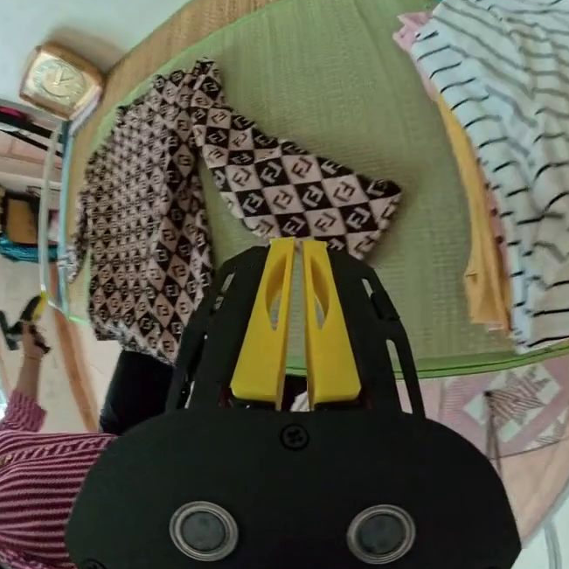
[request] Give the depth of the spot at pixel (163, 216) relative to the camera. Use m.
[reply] 0.374 m.
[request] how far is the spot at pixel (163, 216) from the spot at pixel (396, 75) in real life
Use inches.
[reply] 17.1 in.
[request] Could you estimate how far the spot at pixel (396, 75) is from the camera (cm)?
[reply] 24.7 cm.
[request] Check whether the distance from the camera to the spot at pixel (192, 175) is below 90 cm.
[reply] Yes.
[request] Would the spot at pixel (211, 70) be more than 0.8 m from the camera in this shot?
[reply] No.
